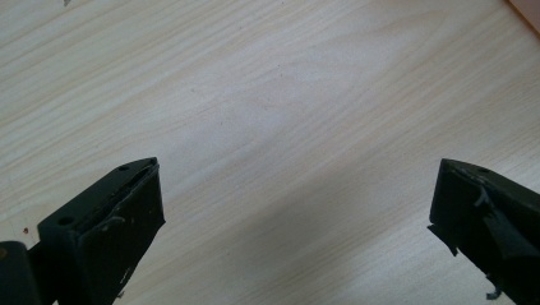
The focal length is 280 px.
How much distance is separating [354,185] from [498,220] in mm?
76

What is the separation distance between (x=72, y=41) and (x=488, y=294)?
271 millimetres

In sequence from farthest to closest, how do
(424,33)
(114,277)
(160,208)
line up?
(424,33) → (160,208) → (114,277)

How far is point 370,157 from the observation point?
14.5 centimetres

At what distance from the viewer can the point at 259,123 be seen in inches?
6.08

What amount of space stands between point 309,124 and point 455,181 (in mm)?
82

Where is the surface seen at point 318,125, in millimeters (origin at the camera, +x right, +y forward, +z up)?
(26, 151, 15)

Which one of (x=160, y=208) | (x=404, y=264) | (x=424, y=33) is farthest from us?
(x=424, y=33)

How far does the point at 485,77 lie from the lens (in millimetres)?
146

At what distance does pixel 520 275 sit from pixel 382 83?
0.363ft

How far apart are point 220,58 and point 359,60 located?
0.080 m

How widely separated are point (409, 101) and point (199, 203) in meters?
0.125

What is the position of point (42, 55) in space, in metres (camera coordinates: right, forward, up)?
(-0.146, 0.178, 0.063)

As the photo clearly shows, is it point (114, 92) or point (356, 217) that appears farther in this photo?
point (114, 92)

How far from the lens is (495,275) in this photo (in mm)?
69

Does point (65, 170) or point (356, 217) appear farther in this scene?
point (65, 170)

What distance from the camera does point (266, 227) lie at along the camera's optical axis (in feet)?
0.471

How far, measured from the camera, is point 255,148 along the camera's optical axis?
0.152 meters

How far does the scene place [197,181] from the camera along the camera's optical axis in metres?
0.152

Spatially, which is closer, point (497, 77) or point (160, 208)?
point (160, 208)

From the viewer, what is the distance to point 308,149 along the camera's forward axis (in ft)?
0.488

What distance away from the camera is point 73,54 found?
0.175 m

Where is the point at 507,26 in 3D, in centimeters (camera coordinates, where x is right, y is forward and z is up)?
(12.9, 15.0, 6.9)
